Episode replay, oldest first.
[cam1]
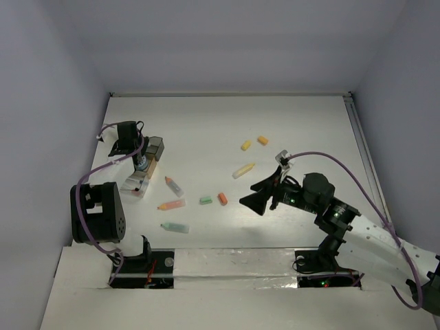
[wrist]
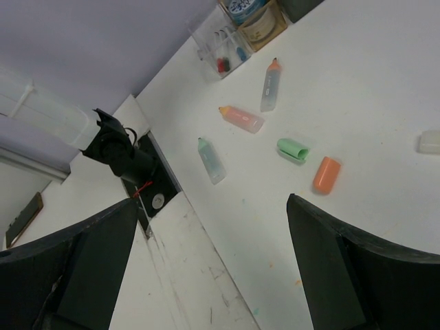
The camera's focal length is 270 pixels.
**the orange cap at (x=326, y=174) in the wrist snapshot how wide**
approx. 0.023 metres

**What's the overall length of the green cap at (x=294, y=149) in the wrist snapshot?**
approx. 0.042 metres

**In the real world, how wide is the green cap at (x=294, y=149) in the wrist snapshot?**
approx. 0.023 metres

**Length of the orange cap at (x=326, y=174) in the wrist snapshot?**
approx. 0.044 metres

